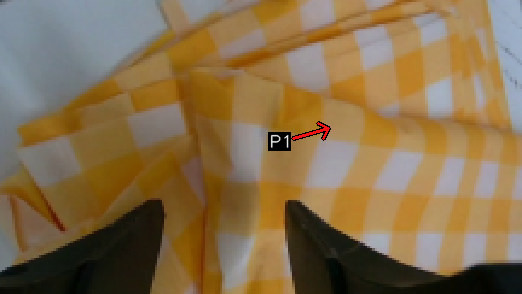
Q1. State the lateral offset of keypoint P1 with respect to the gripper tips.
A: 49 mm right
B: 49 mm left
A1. A

